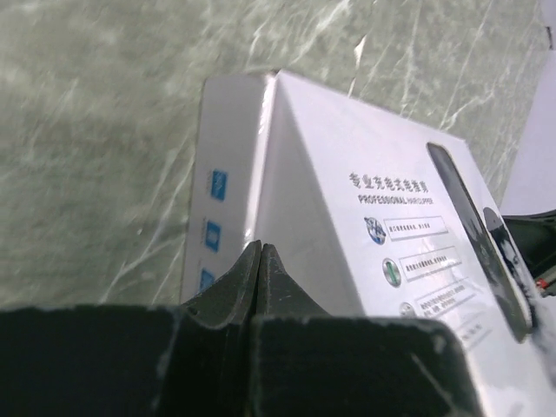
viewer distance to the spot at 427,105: 0.392 metres
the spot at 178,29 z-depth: 0.183 metres
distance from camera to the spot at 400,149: 0.215 metres
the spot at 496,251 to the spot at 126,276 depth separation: 0.058 metres
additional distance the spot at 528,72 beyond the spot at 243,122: 0.466 metres
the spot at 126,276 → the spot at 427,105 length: 0.365 metres
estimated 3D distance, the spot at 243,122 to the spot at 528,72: 0.710 metres
